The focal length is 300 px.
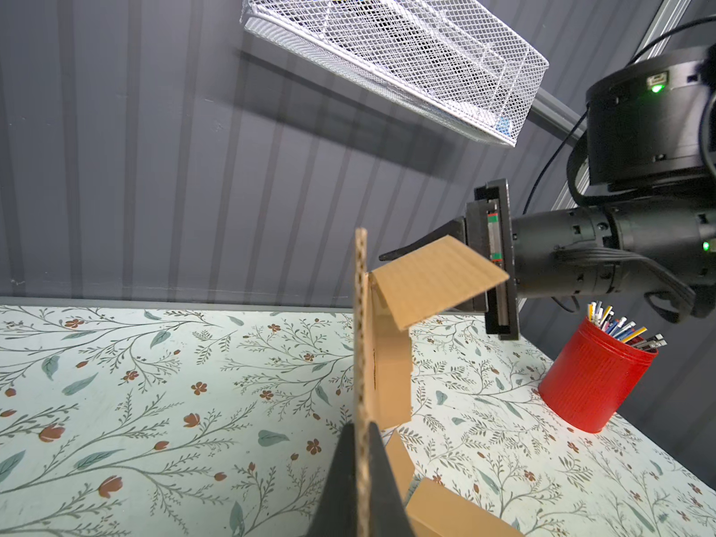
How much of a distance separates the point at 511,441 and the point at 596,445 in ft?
0.55

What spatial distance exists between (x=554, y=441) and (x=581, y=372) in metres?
0.11

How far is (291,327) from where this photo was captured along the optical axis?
486 millimetres

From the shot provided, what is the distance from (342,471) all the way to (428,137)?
54.9 centimetres

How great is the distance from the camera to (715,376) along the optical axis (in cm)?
52.5

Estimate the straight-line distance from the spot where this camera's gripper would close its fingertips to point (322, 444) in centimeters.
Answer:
27.1

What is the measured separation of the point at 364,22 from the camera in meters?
0.34

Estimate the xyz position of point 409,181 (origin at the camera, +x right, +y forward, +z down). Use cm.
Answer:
(9.6, 56.0, -15.1)

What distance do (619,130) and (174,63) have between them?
1.440 feet

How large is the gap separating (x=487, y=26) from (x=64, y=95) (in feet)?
1.67

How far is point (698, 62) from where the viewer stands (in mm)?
155

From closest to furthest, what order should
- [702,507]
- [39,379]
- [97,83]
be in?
1. [39,379]
2. [97,83]
3. [702,507]

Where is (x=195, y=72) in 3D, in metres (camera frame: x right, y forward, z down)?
(-0.198, 0.369, -0.224)

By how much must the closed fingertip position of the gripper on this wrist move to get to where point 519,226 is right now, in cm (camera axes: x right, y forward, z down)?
(10.9, 10.9, -7.7)

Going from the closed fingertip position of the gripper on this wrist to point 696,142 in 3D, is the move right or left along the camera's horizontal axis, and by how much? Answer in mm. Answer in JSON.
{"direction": "right", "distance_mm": 182}

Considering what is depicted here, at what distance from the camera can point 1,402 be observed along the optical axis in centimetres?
26.5

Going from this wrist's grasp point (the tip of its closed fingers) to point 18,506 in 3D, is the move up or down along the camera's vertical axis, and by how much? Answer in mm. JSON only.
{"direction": "down", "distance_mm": 106}

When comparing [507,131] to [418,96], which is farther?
[507,131]

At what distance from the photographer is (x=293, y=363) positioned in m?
0.42

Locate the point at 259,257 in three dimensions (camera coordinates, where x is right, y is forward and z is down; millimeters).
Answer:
(-166, 507, -18)

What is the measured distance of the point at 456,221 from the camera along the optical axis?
20.4 centimetres

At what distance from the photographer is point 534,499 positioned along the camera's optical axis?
35.2cm

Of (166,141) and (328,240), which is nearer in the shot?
(166,141)

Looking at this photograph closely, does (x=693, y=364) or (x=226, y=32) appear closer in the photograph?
(x=226, y=32)

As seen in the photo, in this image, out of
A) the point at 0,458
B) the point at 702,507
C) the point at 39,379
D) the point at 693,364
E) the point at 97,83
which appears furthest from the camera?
the point at 693,364

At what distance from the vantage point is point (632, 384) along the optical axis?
46.1cm

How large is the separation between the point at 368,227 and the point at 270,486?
403 mm
